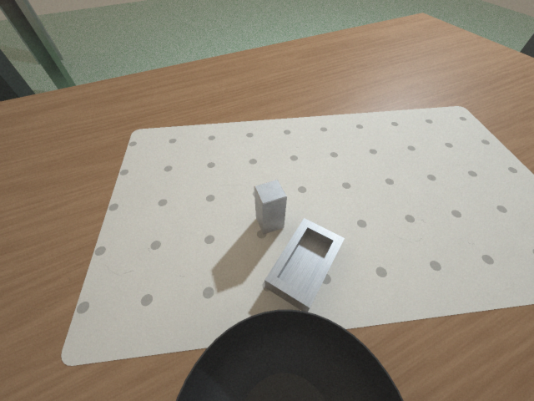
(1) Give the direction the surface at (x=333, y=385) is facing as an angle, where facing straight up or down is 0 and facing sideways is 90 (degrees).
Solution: 38
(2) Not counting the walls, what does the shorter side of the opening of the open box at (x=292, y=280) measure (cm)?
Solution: 2.9
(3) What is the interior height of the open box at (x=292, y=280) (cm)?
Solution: 1.3
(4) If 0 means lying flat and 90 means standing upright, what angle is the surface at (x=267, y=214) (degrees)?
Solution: 90
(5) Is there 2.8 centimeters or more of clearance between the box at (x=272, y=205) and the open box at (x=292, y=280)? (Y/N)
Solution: N
